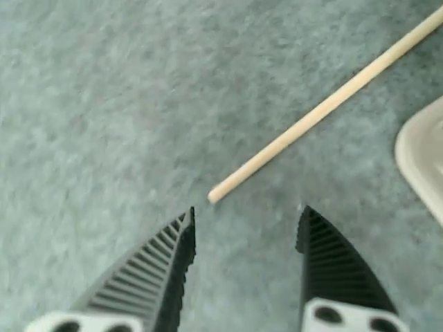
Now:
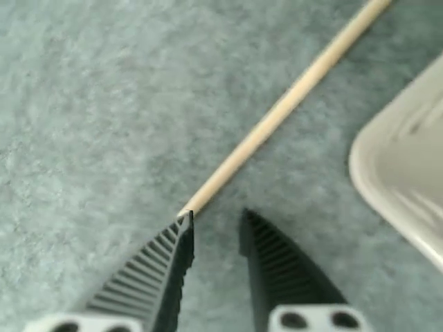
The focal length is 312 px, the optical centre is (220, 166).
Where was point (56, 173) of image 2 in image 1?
[122, 131]
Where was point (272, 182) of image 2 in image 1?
[309, 164]
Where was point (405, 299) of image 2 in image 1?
[398, 267]
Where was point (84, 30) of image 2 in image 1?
[166, 14]
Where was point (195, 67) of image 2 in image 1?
[260, 62]
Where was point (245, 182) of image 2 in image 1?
[287, 161]
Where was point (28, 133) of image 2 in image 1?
[101, 92]
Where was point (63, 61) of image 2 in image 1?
[143, 37]
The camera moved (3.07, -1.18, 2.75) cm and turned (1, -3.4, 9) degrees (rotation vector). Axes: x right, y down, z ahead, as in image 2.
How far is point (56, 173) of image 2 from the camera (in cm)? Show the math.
In image 1: (122, 131)
Lens distortion: small
Without the rotation = (122, 131) rotated by (-1, 3.4, -9) degrees = (138, 151)
Parallax in x = 138 - 56 = 82 px
Pixels from centre = 138 - 220 = -82 px
Depth = (focal length * move right - pixels from centre * move ahead) / parallax = (312 * 3.07 - (-82) * 2.75) / 82 = (957.84 - (-225.5)) / 82 = 1183.34 / 82 = 14.4 cm
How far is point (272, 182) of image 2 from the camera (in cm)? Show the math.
In image 1: (309, 164)
Lens distortion: small
Without the rotation = (309, 164) rotated by (-1, 3.4, -9) degrees = (328, 154)
Parallax in x = 328 - 272 = 56 px
Pixels from centre = 328 - 220 = 108 px
Depth = (focal length * move right - pixels from centre * move ahead) / parallax = (312 * 3.07 - 108 * 2.75) / 56 = (957.84 - 297) / 56 = 660.84 / 56 = 11.8 cm
